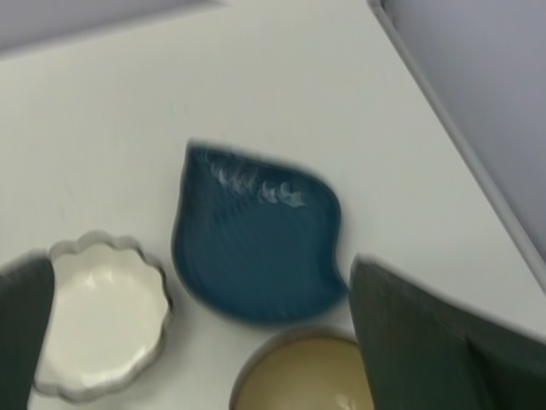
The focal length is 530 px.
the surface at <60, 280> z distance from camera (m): 0.46
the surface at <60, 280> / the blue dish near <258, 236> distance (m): 0.19
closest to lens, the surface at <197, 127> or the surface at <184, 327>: surface at <184, 327>
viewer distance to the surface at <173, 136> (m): 0.57
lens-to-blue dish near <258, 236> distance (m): 0.49
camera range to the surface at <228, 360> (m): 0.44
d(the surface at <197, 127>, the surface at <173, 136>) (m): 0.03
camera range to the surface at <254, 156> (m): 0.52
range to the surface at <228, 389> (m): 0.43
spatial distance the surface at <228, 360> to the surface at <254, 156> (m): 0.19
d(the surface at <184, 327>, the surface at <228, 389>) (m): 0.07
